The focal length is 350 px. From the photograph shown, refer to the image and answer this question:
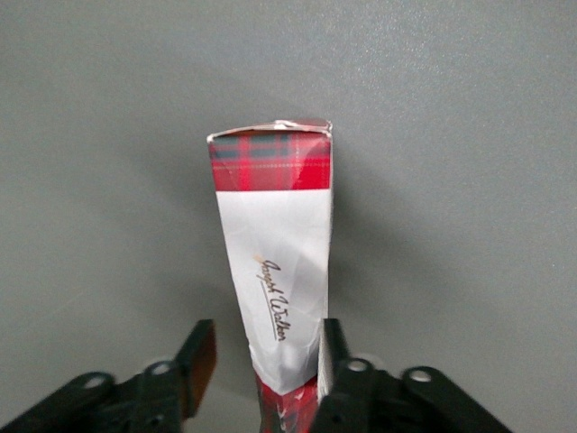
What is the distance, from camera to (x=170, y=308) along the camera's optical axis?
0.262 m

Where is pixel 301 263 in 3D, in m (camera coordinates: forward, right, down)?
(0.123, 0.004, 0.015)

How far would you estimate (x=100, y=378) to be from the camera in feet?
0.353

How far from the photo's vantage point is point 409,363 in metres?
0.248

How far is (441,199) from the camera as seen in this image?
0.215m

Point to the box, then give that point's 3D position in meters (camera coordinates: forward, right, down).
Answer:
(275,244), at (0.119, -0.005, 0.008)

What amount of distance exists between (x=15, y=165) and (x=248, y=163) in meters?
0.225

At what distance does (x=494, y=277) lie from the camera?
22.4cm

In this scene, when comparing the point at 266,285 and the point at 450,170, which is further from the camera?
the point at 450,170

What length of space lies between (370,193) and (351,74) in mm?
71

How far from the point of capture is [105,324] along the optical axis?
0.274m

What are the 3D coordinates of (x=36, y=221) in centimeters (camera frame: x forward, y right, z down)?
(25.6, -18.8, 0.0)

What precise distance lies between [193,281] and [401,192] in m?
0.157

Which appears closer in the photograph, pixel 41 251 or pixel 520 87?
pixel 520 87

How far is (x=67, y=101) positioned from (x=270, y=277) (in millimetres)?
201

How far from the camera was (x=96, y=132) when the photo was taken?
232mm

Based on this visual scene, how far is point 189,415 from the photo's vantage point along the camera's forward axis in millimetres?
120

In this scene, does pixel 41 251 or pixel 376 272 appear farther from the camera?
pixel 41 251
